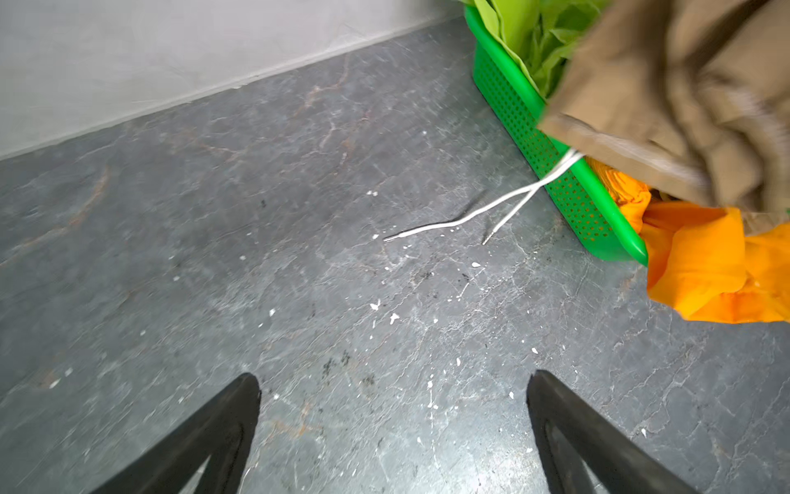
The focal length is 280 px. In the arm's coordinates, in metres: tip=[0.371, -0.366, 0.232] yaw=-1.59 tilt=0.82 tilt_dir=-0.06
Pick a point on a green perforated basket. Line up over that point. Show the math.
Green perforated basket: at (602, 244)
Where the gripper would land: (384, 361)
Error right in the picture: about 0.232 m
Error up in the picture: about 0.106 m
Picture right, in the arm's axes = (cos(yaw), sin(yaw)) = (cos(-1.59), sin(-1.59)) = (-0.019, -1.000)
Picture up, in the arm's axes = (-sin(yaw), cos(yaw)) = (1.000, -0.019)
Move = error right * picture right + error up * picture up = 0.232 * (-0.019, -1.000) + 0.106 * (1.000, -0.019) = (0.102, -0.234) m
Goal = tip + move = (0.371, -0.366) + (0.102, -0.234) = (0.473, -0.600) m
Length of the move = sqrt(0.102^2 + (-0.234)^2) = 0.255 m
Lined up before moving (within 0.02 m)? 0.255 >= 0.02, so no
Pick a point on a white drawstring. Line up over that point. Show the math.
White drawstring: at (561, 167)
Where the gripper would land: (384, 361)
Error right in the picture: about 0.163 m
Error up in the picture: about 0.158 m
Picture right, in the arm's axes = (cos(yaw), sin(yaw)) = (cos(-1.59), sin(-1.59)) = (-0.019, -1.000)
Picture up, in the arm's axes = (-sin(yaw), cos(yaw)) = (1.000, -0.019)
Move = error right * picture right + error up * picture up = 0.163 * (-0.019, -1.000) + 0.158 * (1.000, -0.019) = (0.155, -0.166) m
Goal = tip + move = (0.371, -0.366) + (0.155, -0.166) = (0.526, -0.532) m
Length of the move = sqrt(0.155^2 + (-0.166)^2) = 0.227 m
Lined up before moving (within 0.02 m)? 0.227 >= 0.02, so no
